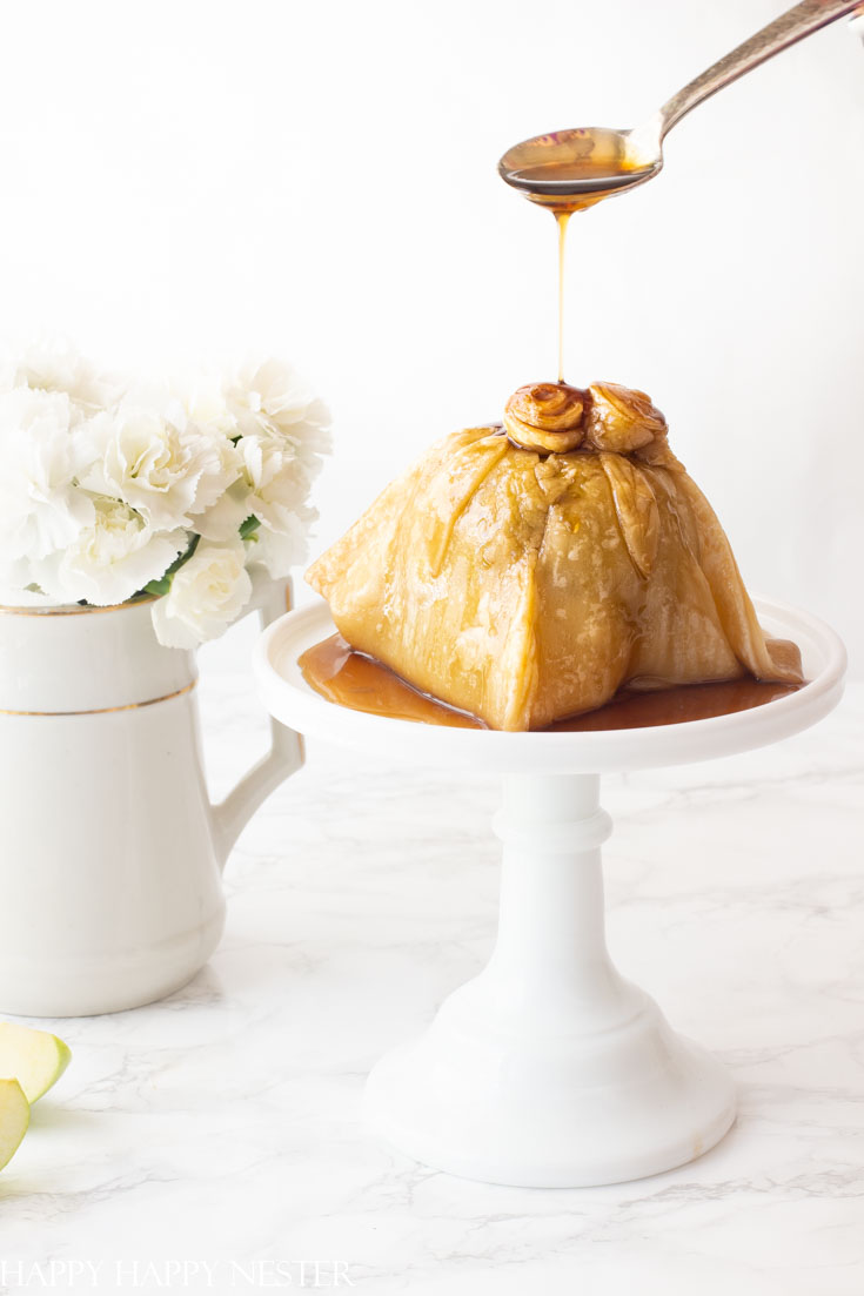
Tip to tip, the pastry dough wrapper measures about 13.8 cm.
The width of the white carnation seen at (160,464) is 4.5 cm.
